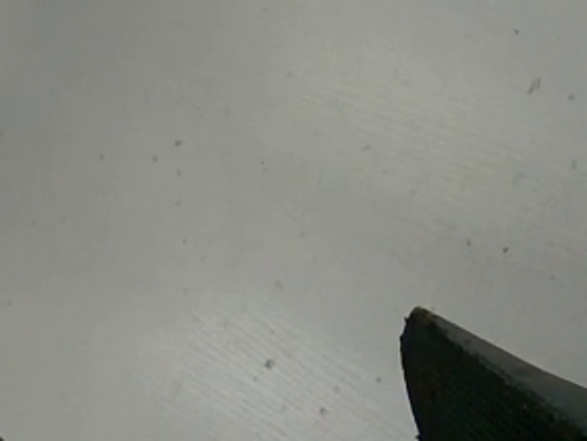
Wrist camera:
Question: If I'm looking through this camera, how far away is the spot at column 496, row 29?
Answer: About 0.35m.

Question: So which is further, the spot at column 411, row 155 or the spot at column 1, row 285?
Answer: The spot at column 1, row 285.

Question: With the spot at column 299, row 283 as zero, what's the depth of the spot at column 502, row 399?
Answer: About -0.25m.

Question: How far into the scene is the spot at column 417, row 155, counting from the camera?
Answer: About 0.35m.

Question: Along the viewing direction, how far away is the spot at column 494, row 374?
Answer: About 0.11m.

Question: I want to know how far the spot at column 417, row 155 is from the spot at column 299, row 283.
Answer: About 0.08m.

